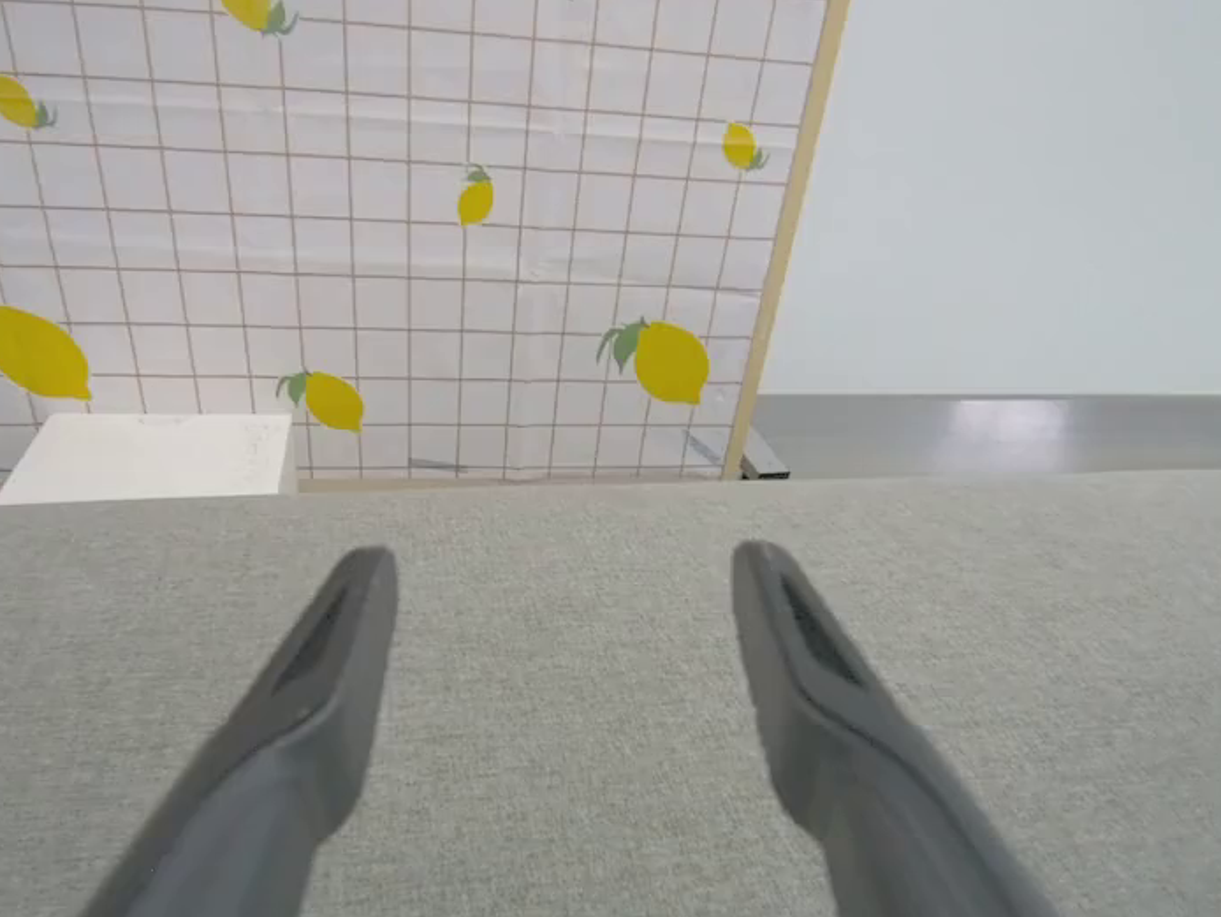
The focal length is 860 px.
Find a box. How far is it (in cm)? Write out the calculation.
Pixel: (153, 460)
Opposite edges: (20, 460), (289, 450)
Span in the image = √((289 − 20)² + (460 − 450)²) = 269 px
Actual span ≈ 22.4 cm
Distance = focal length × actual span ÷ span in the image = 860 × 22.4 ÷ 269 = 71.6 cm
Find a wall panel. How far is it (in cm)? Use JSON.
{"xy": [116, 171], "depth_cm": 68.0}
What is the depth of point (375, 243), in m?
0.745
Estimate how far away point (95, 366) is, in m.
0.767
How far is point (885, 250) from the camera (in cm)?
102.3
